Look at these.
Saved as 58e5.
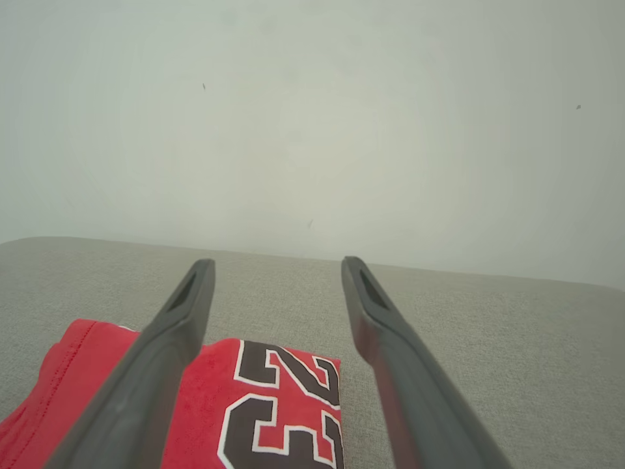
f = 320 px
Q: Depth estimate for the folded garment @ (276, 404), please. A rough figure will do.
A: about 182 millimetres
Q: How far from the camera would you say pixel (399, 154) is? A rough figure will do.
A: about 528 millimetres
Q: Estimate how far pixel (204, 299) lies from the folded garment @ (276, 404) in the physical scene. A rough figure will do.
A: about 121 millimetres
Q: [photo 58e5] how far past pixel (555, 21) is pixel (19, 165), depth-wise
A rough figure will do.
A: about 289 millimetres
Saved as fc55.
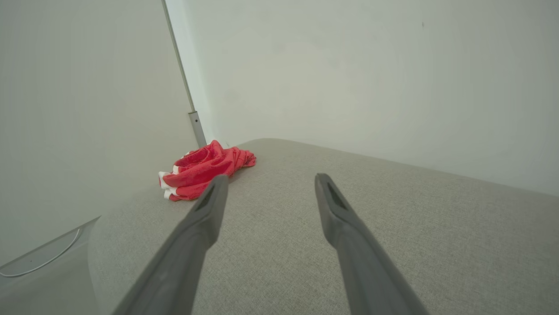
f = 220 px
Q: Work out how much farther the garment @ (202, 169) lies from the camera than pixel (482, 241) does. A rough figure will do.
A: about 166 millimetres
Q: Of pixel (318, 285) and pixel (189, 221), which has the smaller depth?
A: pixel (189, 221)
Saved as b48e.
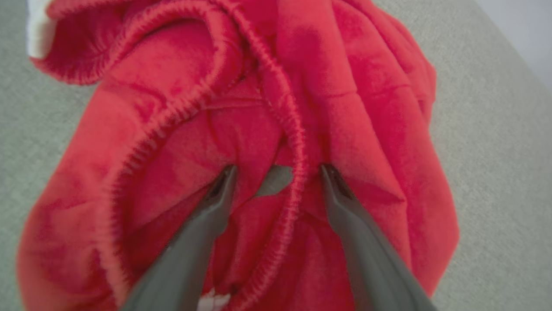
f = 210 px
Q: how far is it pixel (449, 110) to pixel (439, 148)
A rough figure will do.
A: about 32 millimetres
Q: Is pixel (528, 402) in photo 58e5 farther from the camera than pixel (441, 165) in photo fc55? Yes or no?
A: no
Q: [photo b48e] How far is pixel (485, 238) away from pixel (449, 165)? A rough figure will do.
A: about 62 millimetres
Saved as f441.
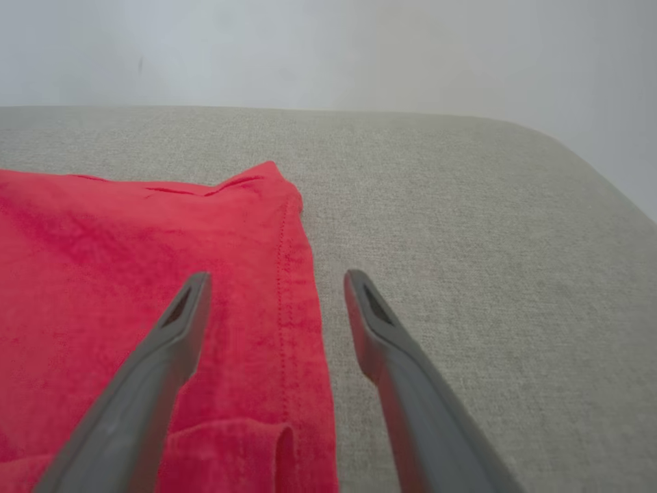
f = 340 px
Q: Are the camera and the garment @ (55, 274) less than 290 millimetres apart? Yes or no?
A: yes
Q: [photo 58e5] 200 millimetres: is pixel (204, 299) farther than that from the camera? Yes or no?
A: no
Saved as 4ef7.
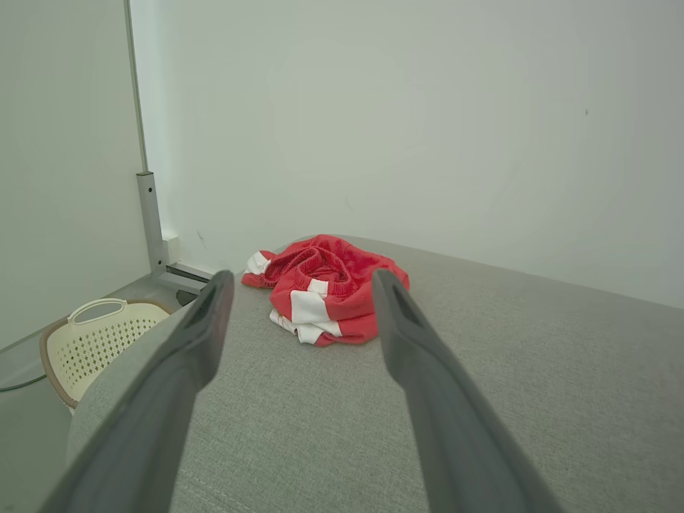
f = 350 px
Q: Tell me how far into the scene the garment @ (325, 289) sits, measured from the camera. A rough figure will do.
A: about 351 millimetres
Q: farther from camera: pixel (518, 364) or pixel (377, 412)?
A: pixel (518, 364)
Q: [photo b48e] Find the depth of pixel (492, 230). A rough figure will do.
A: about 145 millimetres
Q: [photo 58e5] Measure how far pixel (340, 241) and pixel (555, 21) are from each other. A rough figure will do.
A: about 419 millimetres
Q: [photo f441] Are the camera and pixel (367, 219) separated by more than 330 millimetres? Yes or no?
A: no
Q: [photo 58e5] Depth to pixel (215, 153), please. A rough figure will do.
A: about 596 millimetres
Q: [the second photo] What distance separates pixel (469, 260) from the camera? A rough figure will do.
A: about 199 millimetres
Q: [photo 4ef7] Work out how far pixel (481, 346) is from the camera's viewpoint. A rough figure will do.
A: about 355 millimetres
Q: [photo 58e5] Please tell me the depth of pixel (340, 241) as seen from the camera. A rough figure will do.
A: about 603 millimetres
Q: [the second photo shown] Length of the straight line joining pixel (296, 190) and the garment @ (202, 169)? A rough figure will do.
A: about 166 millimetres
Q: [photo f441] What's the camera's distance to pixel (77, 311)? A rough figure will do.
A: about 123 millimetres
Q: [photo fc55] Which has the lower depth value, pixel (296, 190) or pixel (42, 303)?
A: pixel (296, 190)
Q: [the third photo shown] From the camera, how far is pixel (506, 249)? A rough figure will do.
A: about 148 millimetres
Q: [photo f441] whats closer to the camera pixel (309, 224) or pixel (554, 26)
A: pixel (309, 224)
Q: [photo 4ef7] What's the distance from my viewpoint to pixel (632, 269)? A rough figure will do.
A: about 660 millimetres
